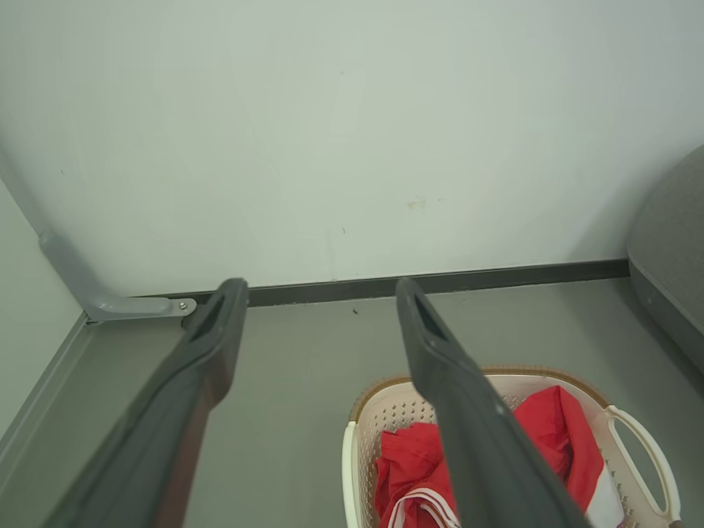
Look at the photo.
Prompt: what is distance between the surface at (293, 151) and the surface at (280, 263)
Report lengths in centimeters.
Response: 22.3 cm

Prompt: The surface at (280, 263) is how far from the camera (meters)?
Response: 0.711 m

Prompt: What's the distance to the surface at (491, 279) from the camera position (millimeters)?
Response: 762 mm

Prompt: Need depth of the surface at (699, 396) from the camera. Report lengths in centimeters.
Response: 58.7 cm

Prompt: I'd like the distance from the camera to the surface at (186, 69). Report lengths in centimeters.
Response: 49.2 cm

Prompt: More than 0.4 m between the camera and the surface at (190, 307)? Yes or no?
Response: yes

